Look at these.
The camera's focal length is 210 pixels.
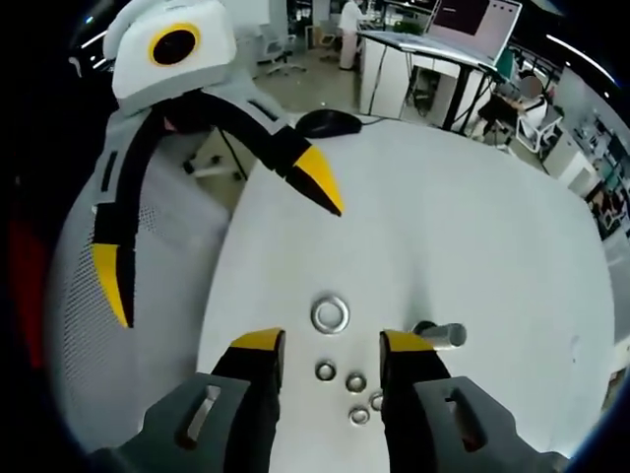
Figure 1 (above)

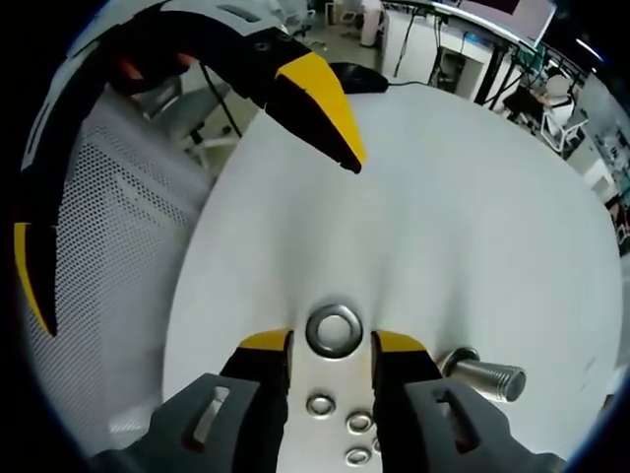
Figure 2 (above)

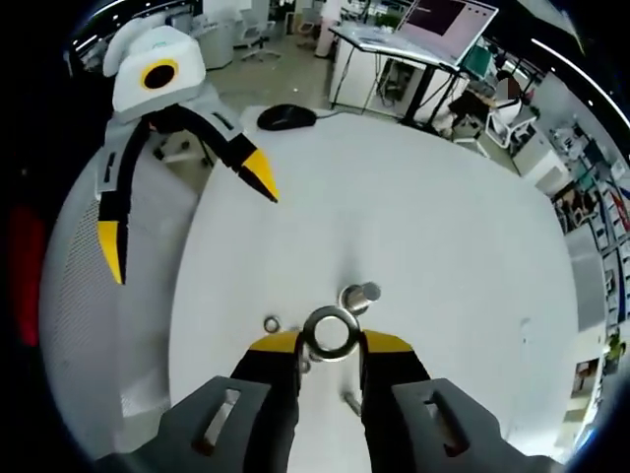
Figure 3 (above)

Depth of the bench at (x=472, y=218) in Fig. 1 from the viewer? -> 9.3 inches.
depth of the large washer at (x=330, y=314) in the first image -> 7.3 inches.
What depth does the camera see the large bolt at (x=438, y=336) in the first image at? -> 4.9 inches.
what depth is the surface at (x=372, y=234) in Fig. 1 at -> 8.9 inches.
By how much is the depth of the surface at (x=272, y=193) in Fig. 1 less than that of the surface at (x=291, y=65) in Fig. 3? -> 72.5 inches.
